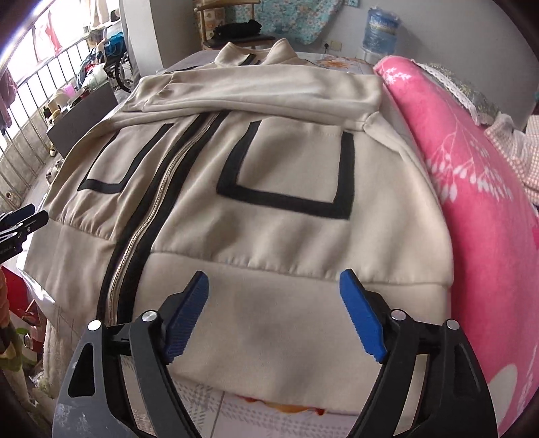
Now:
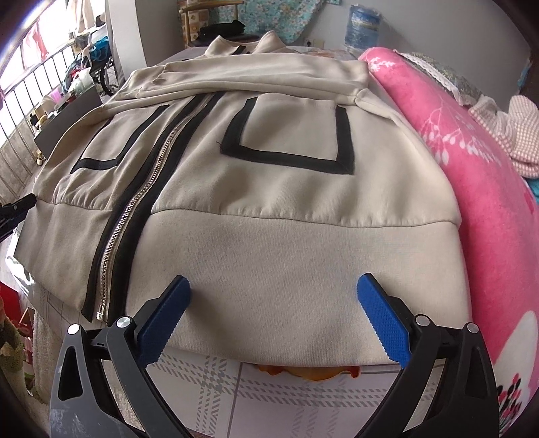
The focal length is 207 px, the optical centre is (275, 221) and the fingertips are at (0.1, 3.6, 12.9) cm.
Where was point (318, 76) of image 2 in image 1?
[326, 96]
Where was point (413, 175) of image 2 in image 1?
[411, 224]
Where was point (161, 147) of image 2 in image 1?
[162, 177]
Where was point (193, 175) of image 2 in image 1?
[189, 217]
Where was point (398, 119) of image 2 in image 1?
[406, 154]
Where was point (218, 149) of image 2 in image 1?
[214, 188]
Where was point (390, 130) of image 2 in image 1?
[397, 165]
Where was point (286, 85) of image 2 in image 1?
[291, 107]
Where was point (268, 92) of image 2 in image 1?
[272, 116]
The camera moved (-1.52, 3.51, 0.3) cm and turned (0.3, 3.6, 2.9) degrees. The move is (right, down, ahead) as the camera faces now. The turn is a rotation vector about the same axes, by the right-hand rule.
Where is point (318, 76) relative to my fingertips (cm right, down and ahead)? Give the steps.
Same point in image 1: (326, 96)
Lens distortion: too large to triangulate
Depth by eye ~ 23.2 cm
Right of the camera ~ 5.9 cm
Down from the camera ~ -20.0 cm
Offset = (right, down, depth) - fingertips = (5.9, -20.0, 23.2) - (0.1, 3.6, 12.9) = (5.8, -23.6, 10.3) cm
Between the fingers? no
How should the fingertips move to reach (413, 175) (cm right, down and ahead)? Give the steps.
Same point in image 1: (411, 224)
Lens distortion: too large to triangulate
Depth by eye ~ 14.1 cm
Right of the camera ~ 11.5 cm
Down from the camera ~ -3.8 cm
Offset = (right, down, depth) - fingertips = (11.5, -3.8, 14.1) - (0.1, 3.6, 12.9) = (11.4, -7.4, 1.2) cm
Between the fingers? no
